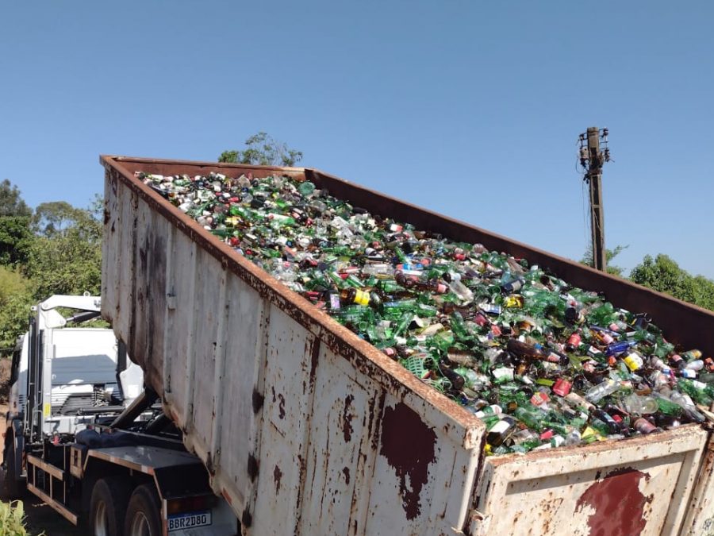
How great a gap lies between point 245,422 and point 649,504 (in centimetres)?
180

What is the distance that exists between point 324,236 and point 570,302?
1797 mm

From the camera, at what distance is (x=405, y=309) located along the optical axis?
10.6ft

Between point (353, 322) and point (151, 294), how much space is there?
1949mm

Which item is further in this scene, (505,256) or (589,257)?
(589,257)

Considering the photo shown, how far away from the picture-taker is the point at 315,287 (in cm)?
346

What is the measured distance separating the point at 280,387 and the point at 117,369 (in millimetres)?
4223

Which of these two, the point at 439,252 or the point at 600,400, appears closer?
the point at 600,400

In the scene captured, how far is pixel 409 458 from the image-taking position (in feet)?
6.82

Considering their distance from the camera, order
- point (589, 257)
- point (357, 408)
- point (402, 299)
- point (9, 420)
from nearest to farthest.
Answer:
point (357, 408)
point (402, 299)
point (9, 420)
point (589, 257)

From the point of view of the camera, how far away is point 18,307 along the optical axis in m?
17.1

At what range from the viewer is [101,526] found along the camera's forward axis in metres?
4.74

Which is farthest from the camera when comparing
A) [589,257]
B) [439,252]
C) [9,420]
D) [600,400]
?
[589,257]

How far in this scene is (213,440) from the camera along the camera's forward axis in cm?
339

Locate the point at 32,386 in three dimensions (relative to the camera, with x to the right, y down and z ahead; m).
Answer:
(-3.53, 1.29, 6.48)

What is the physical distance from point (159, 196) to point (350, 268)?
1469 mm

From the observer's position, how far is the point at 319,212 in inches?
212

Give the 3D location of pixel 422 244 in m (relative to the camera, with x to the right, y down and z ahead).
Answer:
(0.50, -0.18, 4.71)

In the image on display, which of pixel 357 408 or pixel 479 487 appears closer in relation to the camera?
pixel 479 487

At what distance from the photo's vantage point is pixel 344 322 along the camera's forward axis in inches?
119

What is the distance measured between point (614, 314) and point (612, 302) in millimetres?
352

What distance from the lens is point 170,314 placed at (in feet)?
13.0

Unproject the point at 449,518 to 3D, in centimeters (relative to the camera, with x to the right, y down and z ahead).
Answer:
(28, 77, 191)
